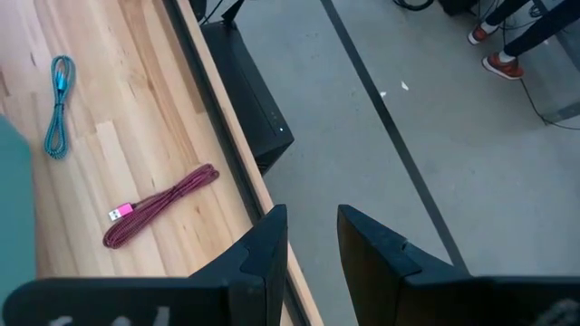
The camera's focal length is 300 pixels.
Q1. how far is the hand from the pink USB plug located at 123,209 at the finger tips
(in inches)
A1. approx. 14.6in

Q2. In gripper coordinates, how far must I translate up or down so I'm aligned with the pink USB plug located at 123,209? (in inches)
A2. 5.5in down

